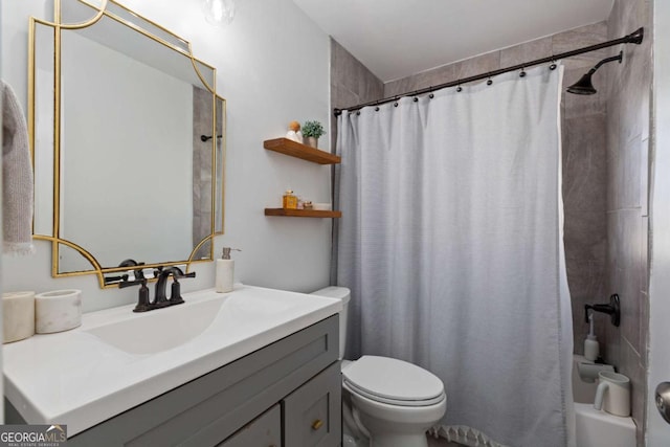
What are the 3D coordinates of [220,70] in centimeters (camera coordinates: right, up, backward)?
(-51, 68, -143)

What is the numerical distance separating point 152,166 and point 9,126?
615 mm

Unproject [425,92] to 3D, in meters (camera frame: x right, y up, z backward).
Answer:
(0.54, 0.78, -1.91)

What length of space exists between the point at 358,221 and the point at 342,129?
634mm

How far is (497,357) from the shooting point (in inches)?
66.7

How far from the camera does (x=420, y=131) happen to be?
77.7 inches

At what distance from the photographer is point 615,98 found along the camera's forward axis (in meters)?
1.77

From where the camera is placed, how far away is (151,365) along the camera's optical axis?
658 mm

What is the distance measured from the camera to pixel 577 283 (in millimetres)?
2057

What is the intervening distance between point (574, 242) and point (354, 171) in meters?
1.50

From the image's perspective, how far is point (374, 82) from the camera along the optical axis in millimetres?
2695

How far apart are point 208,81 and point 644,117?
68.7 inches

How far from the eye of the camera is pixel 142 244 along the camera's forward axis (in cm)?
115

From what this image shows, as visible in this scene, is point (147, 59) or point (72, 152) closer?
point (72, 152)

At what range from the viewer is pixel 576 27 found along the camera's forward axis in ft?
6.72

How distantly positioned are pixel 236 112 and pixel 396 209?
1069 millimetres

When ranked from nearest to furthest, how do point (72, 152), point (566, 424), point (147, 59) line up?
point (72, 152), point (147, 59), point (566, 424)

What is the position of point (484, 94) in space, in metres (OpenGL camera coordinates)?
(0.81, 0.70, -1.75)

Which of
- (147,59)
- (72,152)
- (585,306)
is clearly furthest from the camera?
(585,306)

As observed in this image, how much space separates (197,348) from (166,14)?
123 centimetres

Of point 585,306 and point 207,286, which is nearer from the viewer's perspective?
point 207,286

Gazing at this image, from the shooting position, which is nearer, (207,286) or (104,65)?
(104,65)

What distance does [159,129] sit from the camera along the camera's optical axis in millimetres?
1213
